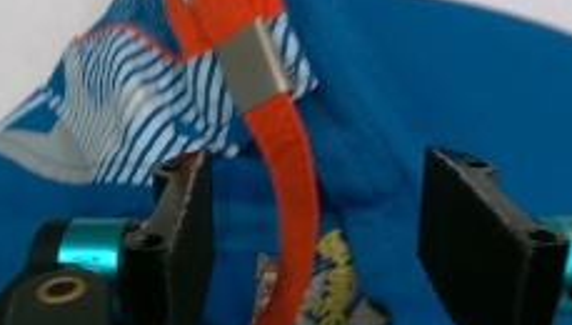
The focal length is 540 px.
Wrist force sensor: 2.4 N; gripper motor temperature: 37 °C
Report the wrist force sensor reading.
2.4 N
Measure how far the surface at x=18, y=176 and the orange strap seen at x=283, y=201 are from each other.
Going straight from the surface at x=18, y=176 to the orange strap seen at x=283, y=201 covers 8.7 cm.
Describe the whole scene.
A gripper with two black jaws is held over a spread of blue fabric. An orange strap with a metallic clasp-like piece runs down between the jaws, next to a blue and white striped area. A patch with a yellow and grey pattern shows near the bottom, and a pale surface is visible at the top corners.
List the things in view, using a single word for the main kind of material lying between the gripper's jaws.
Fabric
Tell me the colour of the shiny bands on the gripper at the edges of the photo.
The shiny bands on the gripper are teal.
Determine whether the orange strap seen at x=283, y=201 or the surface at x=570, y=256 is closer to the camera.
Out of the orange strap seen at x=283, y=201 and the surface at x=570, y=256, closest to the camera is the surface at x=570, y=256.
